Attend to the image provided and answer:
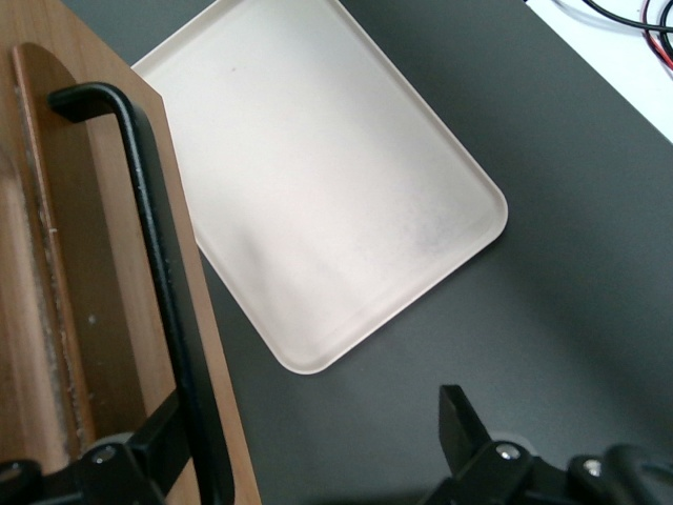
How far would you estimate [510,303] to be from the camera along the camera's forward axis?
38.4cm

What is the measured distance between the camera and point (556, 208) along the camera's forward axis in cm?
38.8

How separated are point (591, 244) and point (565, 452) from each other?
194 mm

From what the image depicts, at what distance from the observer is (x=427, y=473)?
14.78 inches

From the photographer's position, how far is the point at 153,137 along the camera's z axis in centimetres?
14.8

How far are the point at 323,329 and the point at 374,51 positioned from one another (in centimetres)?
29.1

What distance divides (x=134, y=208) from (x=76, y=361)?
0.263 ft

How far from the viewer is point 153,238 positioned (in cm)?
13.3

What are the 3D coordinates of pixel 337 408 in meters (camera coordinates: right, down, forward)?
(-0.004, 0.150, 0.389)

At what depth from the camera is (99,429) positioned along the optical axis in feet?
0.42

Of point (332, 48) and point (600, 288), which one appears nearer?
point (600, 288)

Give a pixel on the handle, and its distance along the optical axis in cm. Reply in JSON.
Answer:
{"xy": [158, 264], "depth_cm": 13.2}

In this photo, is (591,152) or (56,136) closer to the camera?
(56,136)

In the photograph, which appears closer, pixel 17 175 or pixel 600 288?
pixel 17 175

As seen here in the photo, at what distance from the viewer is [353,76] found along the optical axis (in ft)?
1.38

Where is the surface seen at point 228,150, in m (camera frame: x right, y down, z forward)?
(-0.118, -0.107, 0.424)

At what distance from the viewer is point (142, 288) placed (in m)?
0.17

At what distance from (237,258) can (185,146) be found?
0.13 metres
